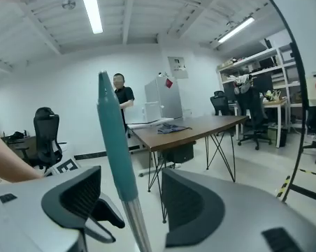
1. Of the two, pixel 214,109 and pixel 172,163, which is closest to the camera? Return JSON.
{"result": "pixel 172,163"}
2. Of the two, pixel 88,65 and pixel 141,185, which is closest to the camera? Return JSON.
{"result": "pixel 141,185"}
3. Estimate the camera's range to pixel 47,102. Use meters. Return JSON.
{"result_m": 1.54}
